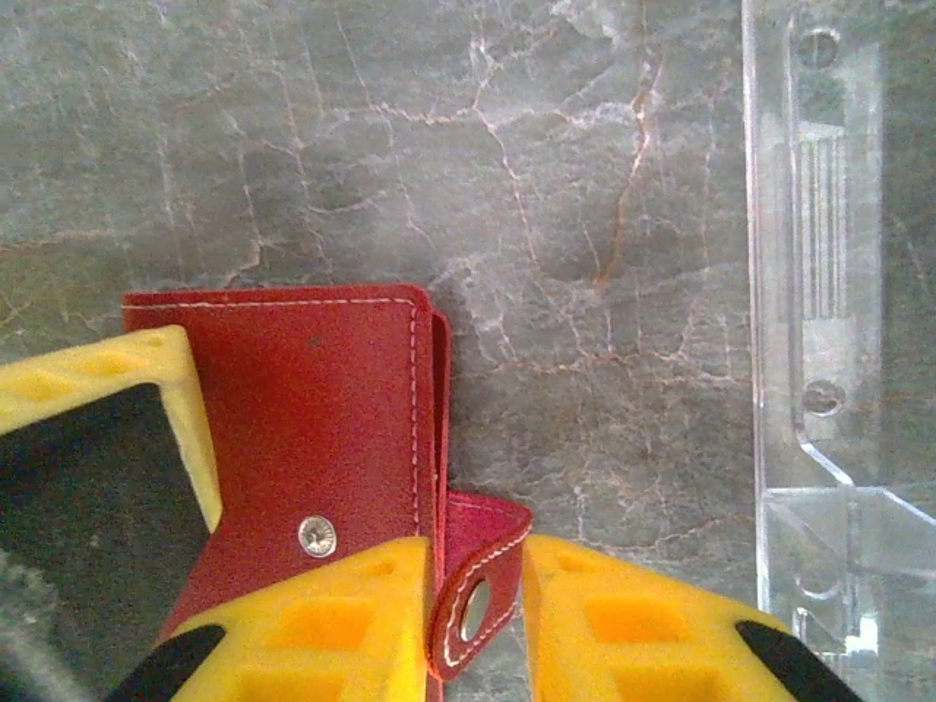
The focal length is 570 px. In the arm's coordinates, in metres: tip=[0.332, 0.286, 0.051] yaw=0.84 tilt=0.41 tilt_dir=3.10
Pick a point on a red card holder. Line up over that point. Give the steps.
Red card holder: at (323, 379)
Spot straight below the gripper: (515, 486)
Error right in the picture ≈ -0.038 m
Error up in the picture ≈ 0.025 m
Picture right, in the arm's axes = (cos(yaw), sin(yaw)) = (cos(0.84), sin(0.84)) = (0.667, 0.745)
Picture up, in the arm's axes = (-sin(yaw), cos(yaw)) = (-0.745, 0.667)
Move = error right × picture right + error up × picture up = -0.038 × (0.667, 0.745) + 0.025 × (-0.745, 0.667) = (-0.044, -0.012) m
Goal = tip + move = (0.332, 0.286) + (-0.044, -0.012) = (0.288, 0.274) m
Distance to move = √((-0.044)² + (-0.012)²) = 0.046 m
Lined up already (within 0.02 m)? 0.046 ≥ 0.02, so no
